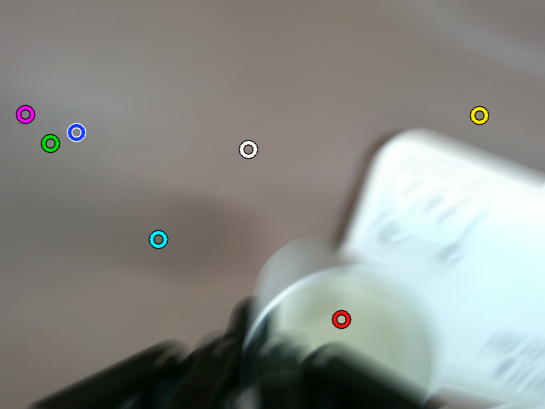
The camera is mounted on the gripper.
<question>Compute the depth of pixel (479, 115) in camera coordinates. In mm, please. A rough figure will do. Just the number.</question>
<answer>290</answer>
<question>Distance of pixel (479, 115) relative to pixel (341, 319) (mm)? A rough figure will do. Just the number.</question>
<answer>226</answer>
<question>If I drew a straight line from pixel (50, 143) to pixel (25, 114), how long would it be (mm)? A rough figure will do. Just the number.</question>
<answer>27</answer>
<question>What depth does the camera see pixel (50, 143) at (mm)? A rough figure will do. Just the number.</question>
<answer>261</answer>
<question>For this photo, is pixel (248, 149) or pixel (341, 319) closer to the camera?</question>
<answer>pixel (341, 319)</answer>
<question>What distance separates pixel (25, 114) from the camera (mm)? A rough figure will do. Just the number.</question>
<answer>256</answer>
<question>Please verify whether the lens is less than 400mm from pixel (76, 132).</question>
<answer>Yes</answer>
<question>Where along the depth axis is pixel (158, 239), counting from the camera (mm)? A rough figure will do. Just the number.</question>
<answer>279</answer>
